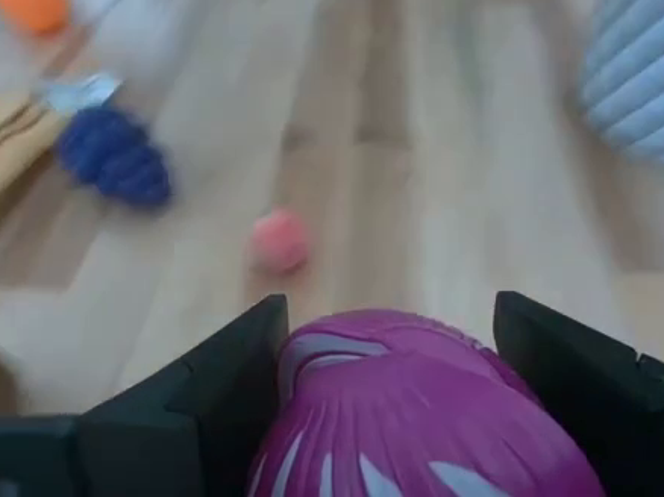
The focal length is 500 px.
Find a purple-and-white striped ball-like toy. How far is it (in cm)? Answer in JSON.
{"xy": [413, 420], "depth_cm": 6.2}
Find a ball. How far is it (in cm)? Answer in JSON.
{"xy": [278, 240], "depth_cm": 23.0}
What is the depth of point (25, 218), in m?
0.272
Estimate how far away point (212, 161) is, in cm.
29.7
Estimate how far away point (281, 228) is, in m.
0.231
